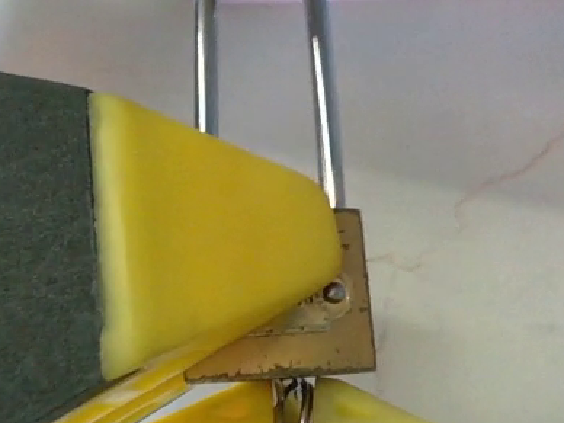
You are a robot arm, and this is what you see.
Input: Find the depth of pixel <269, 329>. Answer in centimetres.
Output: Roughly 8.3 cm.
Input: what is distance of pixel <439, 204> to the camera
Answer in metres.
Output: Roughly 0.125 m.
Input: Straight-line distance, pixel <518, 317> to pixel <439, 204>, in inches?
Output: Roughly 1.1 in.
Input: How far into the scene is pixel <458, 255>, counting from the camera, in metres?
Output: Roughly 0.121 m.
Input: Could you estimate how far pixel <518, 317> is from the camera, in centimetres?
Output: Roughly 11.1 cm.
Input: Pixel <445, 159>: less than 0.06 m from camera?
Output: Nope.
